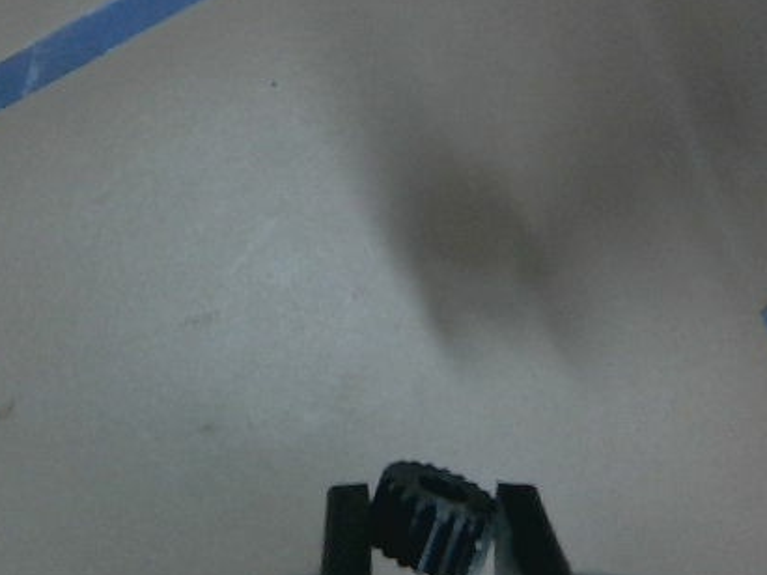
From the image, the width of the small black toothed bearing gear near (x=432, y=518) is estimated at 21 mm.
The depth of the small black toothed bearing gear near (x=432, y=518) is 147 mm.
